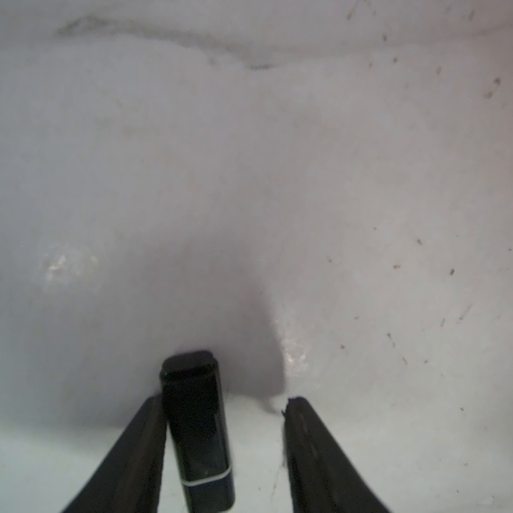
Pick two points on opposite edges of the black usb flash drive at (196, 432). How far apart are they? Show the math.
Actual span ≈ 1.6 cm
Edges: (172, 436), (225, 429)
Span in the image = √((225 − 172)² + (436 − 429)²) = 53 px
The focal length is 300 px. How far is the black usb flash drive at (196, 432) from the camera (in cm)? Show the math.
Depth = focal length × actual span ÷ span in the image = 300 × 1.6 ÷ 53 = 9.1 cm
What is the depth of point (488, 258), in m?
0.097
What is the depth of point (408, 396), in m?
0.109
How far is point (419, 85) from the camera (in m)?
0.078
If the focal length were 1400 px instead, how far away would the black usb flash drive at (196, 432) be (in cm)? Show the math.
Depth = focal length × actual span ÷ span in the image = 1400 × 1.6 ÷ 53 = 42.3 cm
